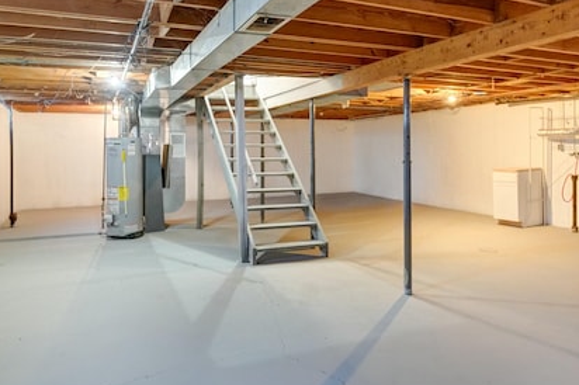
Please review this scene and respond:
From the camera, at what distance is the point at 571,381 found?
2.29m

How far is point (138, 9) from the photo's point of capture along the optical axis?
2.52m

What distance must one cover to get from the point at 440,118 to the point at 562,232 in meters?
3.31

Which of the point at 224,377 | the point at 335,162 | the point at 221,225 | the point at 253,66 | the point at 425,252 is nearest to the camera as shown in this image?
the point at 224,377

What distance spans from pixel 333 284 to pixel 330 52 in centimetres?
198

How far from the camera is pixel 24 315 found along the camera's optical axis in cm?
318

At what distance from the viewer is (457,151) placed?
26.8ft

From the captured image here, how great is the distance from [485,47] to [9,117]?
7.46 m

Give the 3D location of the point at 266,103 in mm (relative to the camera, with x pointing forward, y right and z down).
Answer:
(6505, -356, -1386)

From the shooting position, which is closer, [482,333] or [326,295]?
[482,333]

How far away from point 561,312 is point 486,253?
5.67 ft

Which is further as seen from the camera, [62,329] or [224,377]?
[62,329]

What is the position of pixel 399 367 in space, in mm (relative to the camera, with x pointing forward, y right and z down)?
(2431, 598, 935)

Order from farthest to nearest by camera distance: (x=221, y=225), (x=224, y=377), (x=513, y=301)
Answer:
1. (x=221, y=225)
2. (x=513, y=301)
3. (x=224, y=377)

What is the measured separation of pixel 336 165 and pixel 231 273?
723 cm

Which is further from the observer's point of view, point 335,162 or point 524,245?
point 335,162

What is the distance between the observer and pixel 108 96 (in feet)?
22.8

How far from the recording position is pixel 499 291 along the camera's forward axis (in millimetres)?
3610

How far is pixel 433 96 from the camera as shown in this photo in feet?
22.0

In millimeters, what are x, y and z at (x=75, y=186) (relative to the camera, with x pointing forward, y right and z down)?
(8769, -4347, -157)

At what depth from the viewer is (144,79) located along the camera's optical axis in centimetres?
502

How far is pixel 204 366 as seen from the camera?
247 centimetres

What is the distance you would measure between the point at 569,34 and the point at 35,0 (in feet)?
9.86
